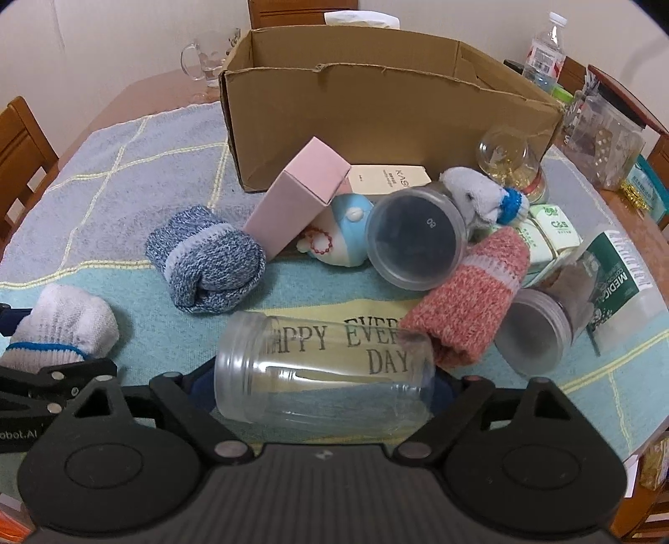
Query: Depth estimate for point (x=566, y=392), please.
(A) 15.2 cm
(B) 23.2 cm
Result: (A) 15.2 cm
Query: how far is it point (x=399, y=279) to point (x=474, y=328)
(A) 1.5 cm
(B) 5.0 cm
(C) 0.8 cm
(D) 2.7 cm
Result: (B) 5.0 cm
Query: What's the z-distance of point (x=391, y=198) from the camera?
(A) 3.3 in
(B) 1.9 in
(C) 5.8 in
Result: (C) 5.8 in
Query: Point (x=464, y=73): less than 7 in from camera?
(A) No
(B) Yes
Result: (A) No
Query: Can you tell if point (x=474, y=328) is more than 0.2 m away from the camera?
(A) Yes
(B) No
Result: (B) No
